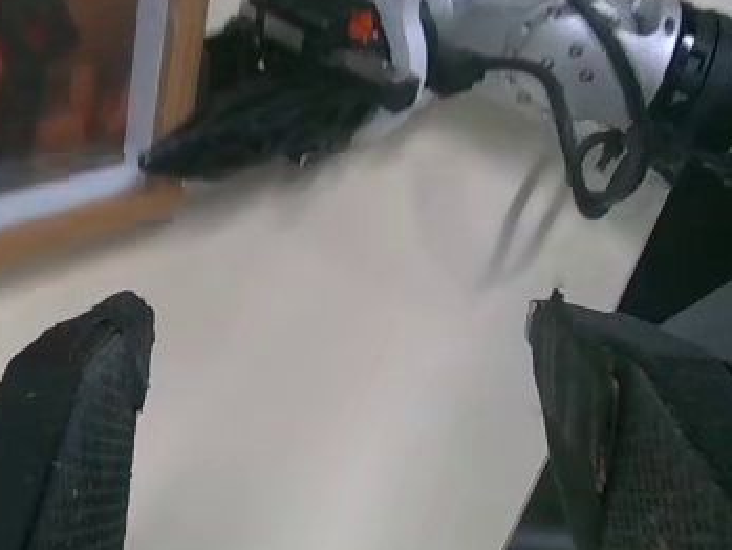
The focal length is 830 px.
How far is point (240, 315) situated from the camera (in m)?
0.288

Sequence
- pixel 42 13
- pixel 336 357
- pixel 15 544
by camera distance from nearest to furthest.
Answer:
pixel 15 544, pixel 42 13, pixel 336 357

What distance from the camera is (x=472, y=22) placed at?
0.337m

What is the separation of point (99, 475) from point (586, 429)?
50 millimetres

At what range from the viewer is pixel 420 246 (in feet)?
1.129

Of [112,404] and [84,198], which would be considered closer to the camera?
[112,404]

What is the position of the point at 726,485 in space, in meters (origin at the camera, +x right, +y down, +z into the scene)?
(0.027, 0.016, 0.067)

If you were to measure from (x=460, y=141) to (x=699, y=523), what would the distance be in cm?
33.0

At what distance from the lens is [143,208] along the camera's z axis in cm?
27.1

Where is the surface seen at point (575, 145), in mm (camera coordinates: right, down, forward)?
(88, -55, 364)

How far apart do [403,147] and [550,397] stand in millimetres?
277

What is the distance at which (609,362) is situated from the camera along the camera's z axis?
0.277 feet

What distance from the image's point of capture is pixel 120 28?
236 mm

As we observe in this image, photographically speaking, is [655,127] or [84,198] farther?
[655,127]

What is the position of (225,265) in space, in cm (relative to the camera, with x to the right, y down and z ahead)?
(-5.1, -0.3, 29.6)

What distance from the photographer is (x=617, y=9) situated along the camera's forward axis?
341 mm

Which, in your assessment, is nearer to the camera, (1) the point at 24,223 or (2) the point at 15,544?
(2) the point at 15,544

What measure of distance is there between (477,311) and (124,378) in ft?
0.836

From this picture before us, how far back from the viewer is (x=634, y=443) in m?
0.079

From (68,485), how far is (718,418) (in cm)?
5.4

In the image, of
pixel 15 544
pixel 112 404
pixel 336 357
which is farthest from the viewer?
pixel 336 357

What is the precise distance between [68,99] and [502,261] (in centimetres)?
19.4

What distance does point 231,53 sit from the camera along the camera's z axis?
298 mm
